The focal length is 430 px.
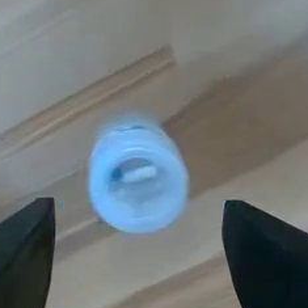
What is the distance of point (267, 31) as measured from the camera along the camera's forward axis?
0.603 ft

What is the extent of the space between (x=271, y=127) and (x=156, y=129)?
5.1 centimetres

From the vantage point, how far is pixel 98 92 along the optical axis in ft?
0.605

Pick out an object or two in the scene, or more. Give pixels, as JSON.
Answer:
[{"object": "white bottle", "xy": [137, 173]}]

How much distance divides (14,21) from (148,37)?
0.188 ft

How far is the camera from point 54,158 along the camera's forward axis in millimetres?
189

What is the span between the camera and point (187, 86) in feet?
0.614

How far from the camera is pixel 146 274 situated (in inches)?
8.17

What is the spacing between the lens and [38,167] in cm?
19.0

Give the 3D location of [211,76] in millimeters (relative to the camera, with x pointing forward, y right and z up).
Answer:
(187, 24, 34)

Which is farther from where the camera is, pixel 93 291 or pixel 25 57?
pixel 93 291

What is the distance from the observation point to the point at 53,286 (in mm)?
205

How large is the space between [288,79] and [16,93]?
119 millimetres

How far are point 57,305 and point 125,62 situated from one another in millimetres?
123

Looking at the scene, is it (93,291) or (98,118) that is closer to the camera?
(98,118)

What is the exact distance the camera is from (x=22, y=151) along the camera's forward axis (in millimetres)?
188

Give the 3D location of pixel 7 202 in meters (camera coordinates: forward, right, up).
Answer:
(0.192, -0.069, -0.023)

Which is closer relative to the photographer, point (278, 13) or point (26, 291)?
point (26, 291)
